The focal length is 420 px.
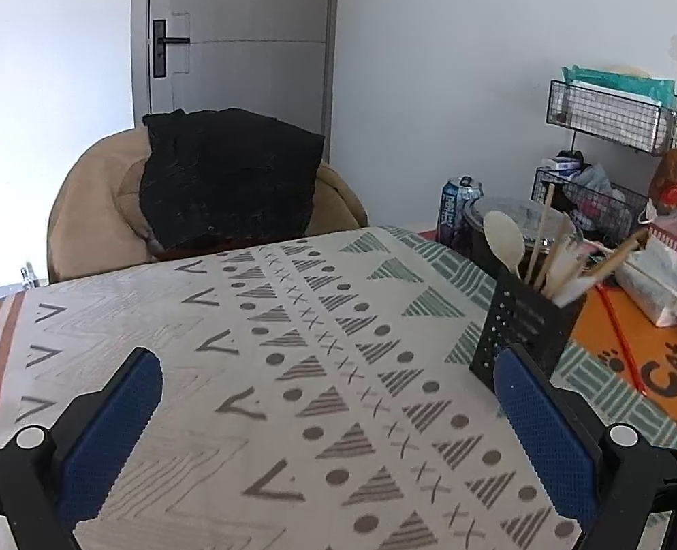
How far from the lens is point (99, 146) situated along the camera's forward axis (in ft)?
1.848

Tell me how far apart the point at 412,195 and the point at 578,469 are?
146.9cm

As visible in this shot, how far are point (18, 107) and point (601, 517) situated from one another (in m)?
1.817

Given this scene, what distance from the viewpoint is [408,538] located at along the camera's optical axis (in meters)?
0.255

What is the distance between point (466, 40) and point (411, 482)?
3.874ft

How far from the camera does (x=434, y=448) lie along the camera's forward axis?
325mm

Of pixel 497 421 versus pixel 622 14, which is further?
pixel 622 14

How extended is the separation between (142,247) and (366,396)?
0.398 metres

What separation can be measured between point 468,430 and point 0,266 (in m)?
1.920

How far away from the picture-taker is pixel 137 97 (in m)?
1.400

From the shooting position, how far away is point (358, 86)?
160.6 centimetres

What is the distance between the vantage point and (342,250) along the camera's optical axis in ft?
2.024

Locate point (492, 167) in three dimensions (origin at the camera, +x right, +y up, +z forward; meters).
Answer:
(0.445, 0.300, 1.118)

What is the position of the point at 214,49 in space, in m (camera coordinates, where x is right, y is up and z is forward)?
(-0.497, 0.898, 1.458)

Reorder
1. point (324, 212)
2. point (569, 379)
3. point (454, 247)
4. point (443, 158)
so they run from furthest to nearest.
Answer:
1. point (443, 158)
2. point (324, 212)
3. point (454, 247)
4. point (569, 379)

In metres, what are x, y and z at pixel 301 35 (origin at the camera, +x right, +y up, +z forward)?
(-0.157, 1.029, 1.601)

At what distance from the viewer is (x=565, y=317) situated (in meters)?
0.310

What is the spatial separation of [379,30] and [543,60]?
74.6cm

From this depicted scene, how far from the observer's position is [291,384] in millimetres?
378

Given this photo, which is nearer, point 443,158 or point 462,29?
point 462,29

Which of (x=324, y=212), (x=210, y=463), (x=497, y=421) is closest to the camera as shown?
(x=210, y=463)

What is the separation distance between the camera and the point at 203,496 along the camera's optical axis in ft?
0.887

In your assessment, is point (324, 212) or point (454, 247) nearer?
point (454, 247)
